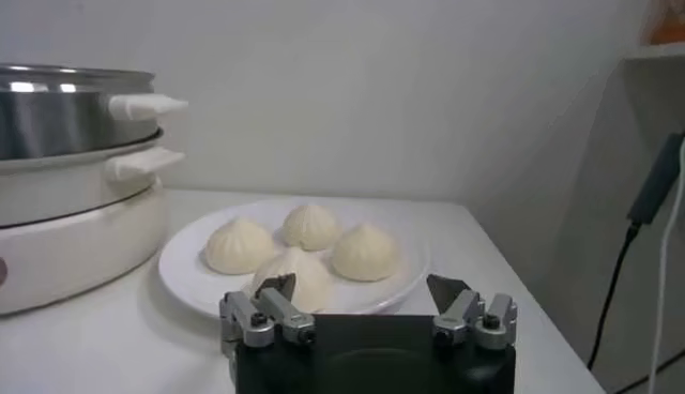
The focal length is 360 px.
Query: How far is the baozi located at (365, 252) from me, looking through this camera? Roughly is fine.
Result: 384 mm.
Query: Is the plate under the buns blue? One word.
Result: White
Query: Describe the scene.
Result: A white plate of pale, pleated buns sits on a white table against a plain wall. A steamer with a metal upper tier stands on the left, and a couple of cables hang on the right. The gripper's black body and metal fingers show at the bottom.
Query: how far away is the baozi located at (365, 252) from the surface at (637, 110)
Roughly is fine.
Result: 564 mm.
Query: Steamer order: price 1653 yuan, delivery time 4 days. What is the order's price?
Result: 1653 yuan
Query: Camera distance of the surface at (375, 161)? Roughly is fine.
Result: 664 mm.
